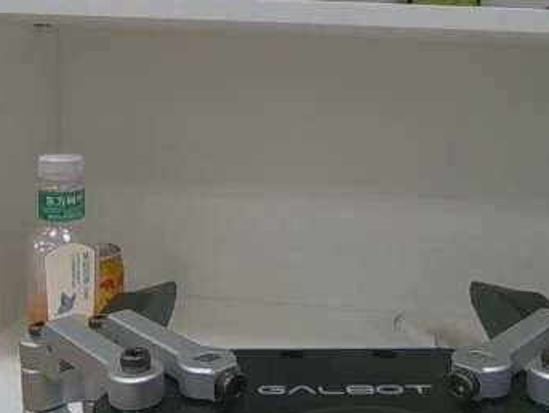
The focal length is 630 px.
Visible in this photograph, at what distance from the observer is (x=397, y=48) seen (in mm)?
707

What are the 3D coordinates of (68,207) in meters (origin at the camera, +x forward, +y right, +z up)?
(0.576, -0.186, 0.000)

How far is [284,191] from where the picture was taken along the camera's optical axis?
0.763m

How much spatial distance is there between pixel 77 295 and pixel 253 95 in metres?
0.304

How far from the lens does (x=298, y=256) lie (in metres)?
0.779

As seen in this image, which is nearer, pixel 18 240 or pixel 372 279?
pixel 18 240

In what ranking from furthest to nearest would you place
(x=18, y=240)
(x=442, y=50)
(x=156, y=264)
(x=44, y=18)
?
(x=156, y=264) > (x=442, y=50) > (x=18, y=240) > (x=44, y=18)

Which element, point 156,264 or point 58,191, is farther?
point 156,264

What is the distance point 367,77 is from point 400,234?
0.191 m

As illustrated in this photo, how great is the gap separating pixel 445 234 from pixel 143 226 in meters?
0.369

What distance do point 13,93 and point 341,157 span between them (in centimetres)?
37.0

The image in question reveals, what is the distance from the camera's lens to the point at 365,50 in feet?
2.336

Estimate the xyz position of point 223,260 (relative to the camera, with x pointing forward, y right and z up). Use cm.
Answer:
(79.2, -6.3, -6.5)

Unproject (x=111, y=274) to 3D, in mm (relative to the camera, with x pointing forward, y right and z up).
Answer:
(663, -168, -69)

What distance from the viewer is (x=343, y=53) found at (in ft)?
2.350

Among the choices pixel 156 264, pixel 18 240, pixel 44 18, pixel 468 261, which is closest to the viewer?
pixel 44 18

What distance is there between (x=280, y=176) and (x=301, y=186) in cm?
2.7

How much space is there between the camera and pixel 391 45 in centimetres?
70.7

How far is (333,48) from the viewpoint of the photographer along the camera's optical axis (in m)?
0.717

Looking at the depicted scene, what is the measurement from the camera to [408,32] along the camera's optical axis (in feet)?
1.784

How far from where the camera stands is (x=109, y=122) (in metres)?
0.771

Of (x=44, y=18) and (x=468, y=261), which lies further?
(x=468, y=261)

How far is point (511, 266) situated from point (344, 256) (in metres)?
0.197
